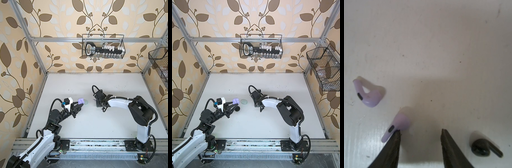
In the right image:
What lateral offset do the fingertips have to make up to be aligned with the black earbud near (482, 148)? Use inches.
Just about 2.4 inches right.
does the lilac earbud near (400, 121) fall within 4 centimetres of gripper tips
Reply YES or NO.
YES
